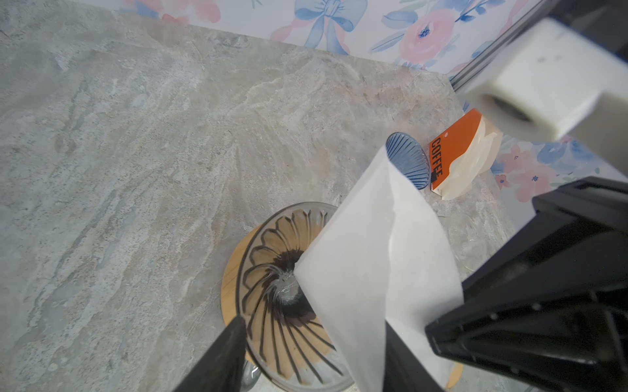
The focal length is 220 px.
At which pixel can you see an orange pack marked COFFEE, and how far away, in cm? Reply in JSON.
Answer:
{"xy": [455, 156], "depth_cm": 43.4}

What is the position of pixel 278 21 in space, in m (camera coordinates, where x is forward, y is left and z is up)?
(0.405, 0.056, 0.309)

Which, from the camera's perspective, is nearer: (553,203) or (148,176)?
(553,203)

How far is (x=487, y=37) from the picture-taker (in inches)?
22.76

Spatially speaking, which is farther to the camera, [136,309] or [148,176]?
[148,176]

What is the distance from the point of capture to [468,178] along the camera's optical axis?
43.6cm

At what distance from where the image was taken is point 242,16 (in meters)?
0.38

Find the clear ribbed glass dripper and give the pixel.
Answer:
(278, 254)

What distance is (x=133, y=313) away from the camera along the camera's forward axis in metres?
0.23

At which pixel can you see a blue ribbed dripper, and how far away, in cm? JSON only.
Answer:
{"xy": [407, 159], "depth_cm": 38.2}

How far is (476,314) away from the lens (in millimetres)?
97

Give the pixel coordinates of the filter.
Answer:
(374, 254)

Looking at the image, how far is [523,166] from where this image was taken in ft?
1.94

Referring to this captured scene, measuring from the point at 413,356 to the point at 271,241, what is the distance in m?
0.11

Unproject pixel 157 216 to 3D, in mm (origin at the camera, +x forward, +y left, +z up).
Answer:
(261, 180, -17)

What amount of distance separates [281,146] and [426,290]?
298 millimetres

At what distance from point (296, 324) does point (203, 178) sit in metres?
0.21

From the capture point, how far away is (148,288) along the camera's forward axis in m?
0.24

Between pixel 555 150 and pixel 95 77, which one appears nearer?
pixel 95 77

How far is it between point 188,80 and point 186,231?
21.7cm

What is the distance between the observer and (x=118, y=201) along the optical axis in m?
0.25
